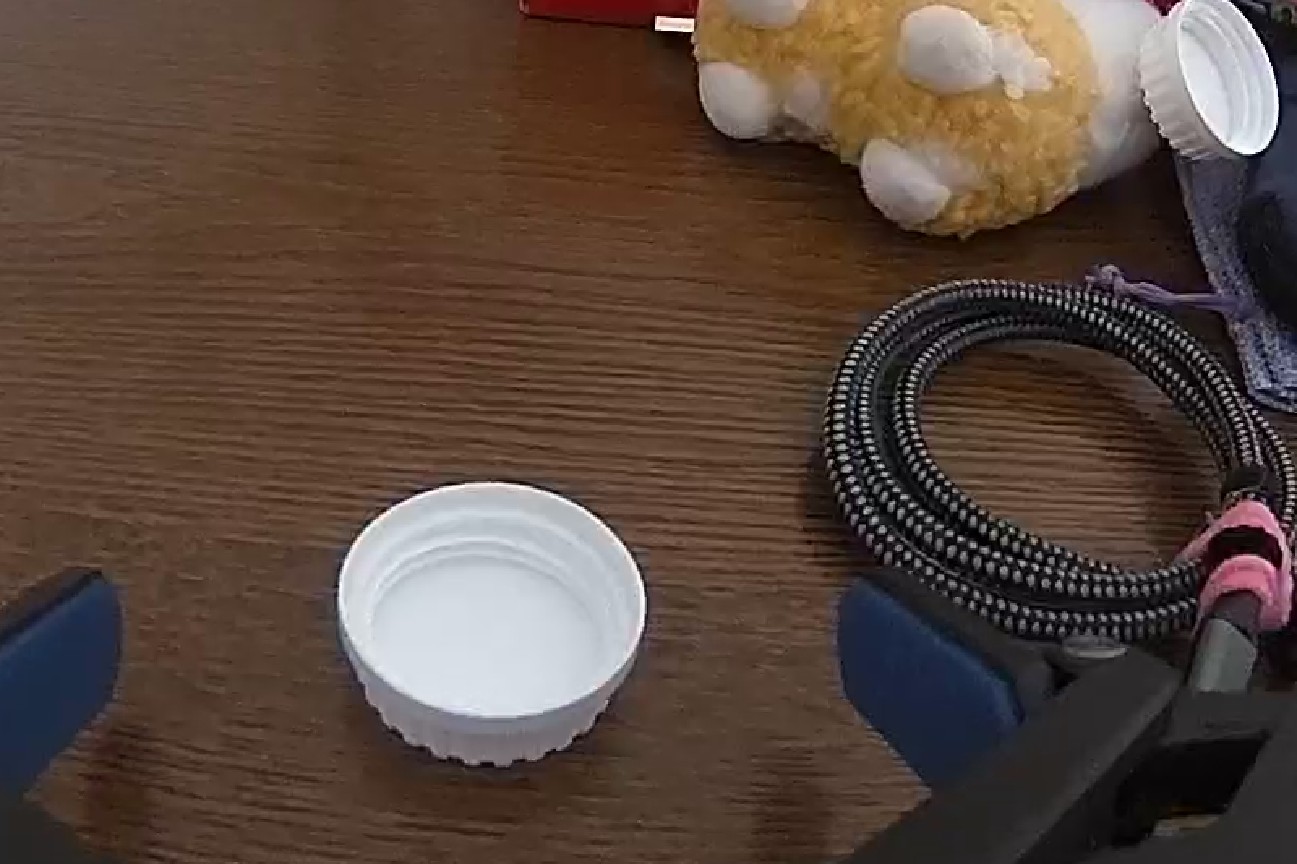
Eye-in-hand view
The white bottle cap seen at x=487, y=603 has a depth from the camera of 0.161 metres.
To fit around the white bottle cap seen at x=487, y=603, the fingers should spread 0.041 metres.
